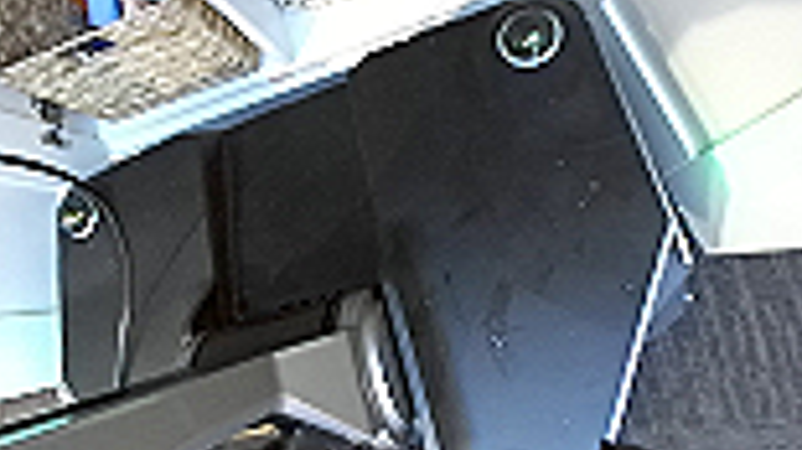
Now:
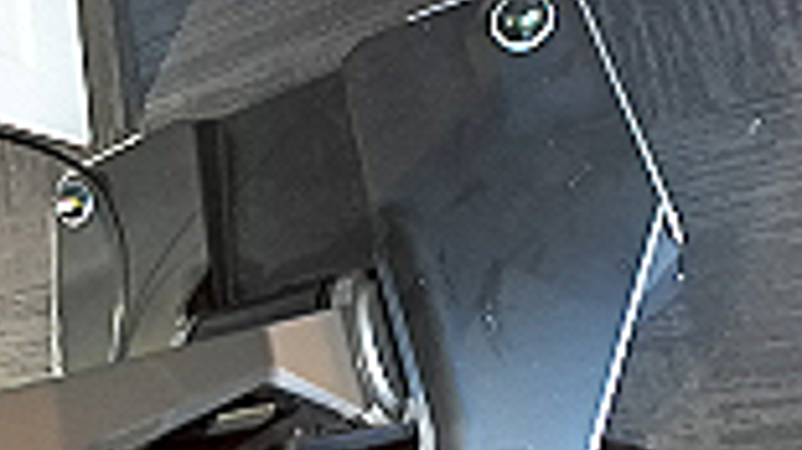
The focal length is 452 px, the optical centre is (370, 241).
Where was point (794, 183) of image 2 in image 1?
out of view
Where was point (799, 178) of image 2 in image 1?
out of view
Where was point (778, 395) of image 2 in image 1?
out of view
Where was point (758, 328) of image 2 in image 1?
out of view
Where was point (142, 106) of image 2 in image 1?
hidden
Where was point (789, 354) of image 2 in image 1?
out of view
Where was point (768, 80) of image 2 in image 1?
out of view
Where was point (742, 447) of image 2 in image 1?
out of view
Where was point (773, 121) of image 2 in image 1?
out of view
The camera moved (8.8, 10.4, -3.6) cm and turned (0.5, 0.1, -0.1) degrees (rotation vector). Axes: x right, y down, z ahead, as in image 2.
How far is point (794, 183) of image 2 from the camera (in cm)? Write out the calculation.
In image 1: out of view, so can't triangulate
Depth ≈ 55.8 cm
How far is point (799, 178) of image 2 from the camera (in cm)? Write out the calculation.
In image 1: out of view, so can't triangulate
Depth ≈ 55.7 cm
